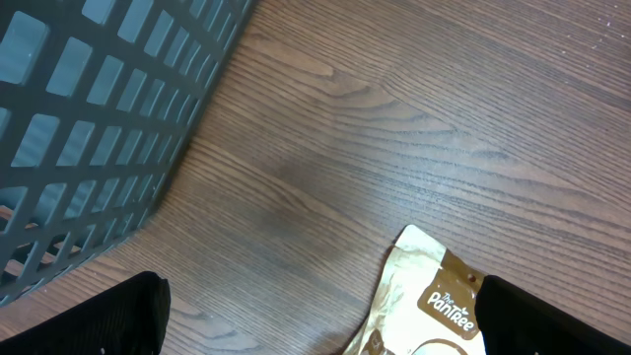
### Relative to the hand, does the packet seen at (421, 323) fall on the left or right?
right

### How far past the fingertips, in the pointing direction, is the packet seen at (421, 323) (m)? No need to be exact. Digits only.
0.14

